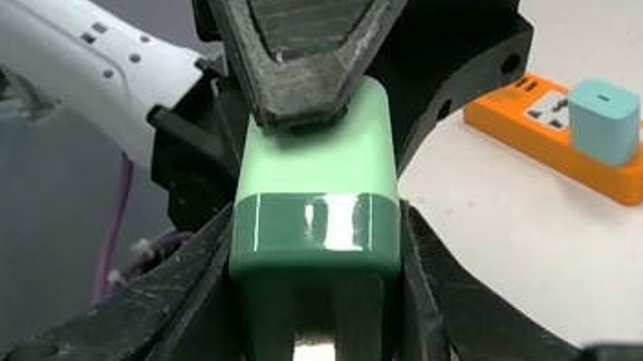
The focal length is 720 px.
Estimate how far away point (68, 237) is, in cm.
57.8
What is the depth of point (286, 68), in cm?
12.4
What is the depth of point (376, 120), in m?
0.128
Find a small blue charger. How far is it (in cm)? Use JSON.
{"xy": [607, 121], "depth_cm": 44.3}
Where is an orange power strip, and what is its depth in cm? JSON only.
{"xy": [563, 125], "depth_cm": 50.3}
